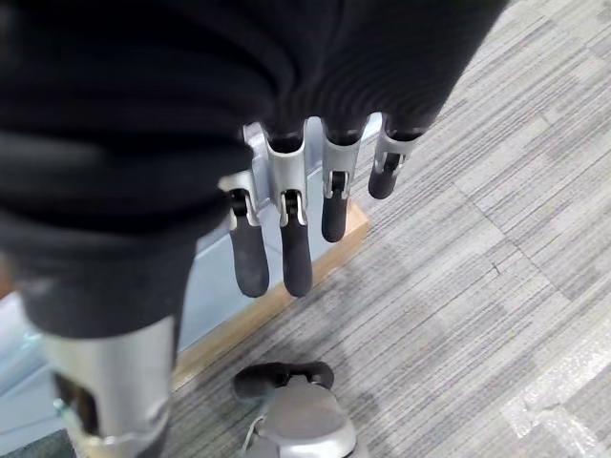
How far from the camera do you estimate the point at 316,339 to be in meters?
0.57

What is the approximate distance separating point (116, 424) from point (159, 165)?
6.2 cm

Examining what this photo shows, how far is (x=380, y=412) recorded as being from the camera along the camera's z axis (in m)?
0.53

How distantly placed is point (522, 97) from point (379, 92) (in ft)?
2.48

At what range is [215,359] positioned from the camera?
567 mm

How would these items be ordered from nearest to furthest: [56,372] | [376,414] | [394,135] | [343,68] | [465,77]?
[56,372] < [343,68] < [394,135] < [376,414] < [465,77]

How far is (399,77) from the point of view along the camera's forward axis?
0.09m

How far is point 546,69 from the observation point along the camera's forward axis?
643 mm

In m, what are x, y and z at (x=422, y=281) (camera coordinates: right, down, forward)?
(0.253, 0.071, 0.580)

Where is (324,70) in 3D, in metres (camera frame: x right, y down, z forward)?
(0.009, -0.047, 0.081)

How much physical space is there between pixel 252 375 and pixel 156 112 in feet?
1.81

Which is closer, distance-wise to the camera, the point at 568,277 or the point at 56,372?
the point at 56,372

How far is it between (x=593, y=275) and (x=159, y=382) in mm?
752

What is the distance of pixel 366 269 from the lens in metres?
0.59

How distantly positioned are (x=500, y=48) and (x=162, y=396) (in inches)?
35.61

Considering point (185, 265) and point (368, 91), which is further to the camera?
point (368, 91)

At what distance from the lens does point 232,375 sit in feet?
1.85

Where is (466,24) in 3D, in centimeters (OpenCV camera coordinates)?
(4.4, -5.5, 7.4)

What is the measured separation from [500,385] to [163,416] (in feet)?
2.05

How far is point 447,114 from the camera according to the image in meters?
0.64

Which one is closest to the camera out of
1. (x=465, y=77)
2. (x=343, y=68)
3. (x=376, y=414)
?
(x=343, y=68)

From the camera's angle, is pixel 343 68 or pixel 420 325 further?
pixel 420 325

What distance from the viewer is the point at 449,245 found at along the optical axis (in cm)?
58.8
